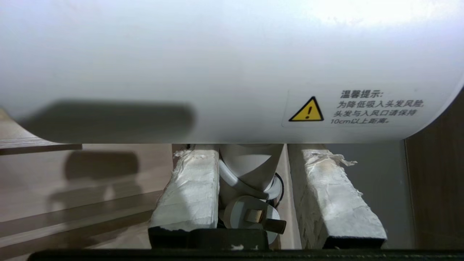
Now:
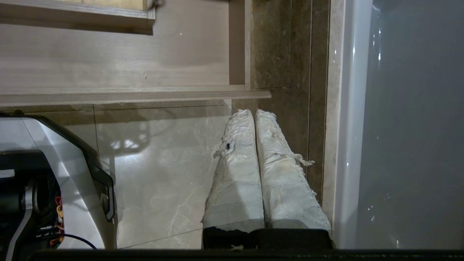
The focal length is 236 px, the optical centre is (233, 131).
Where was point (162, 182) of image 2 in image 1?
out of view
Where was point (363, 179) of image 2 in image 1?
out of view
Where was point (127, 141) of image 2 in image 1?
out of view
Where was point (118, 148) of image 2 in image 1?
out of view
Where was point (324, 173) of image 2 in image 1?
out of view
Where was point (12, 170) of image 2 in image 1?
out of view
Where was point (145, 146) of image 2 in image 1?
out of view
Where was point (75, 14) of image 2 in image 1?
out of view
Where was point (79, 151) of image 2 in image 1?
out of view
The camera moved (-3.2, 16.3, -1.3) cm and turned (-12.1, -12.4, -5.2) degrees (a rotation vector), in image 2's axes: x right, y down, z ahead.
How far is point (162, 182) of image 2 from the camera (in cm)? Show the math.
Match in image 1: out of view, so can't triangulate
Depth ≈ 98.8 cm
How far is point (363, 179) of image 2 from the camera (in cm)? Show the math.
Match in image 1: out of view, so can't triangulate
Depth ≈ 57.0 cm
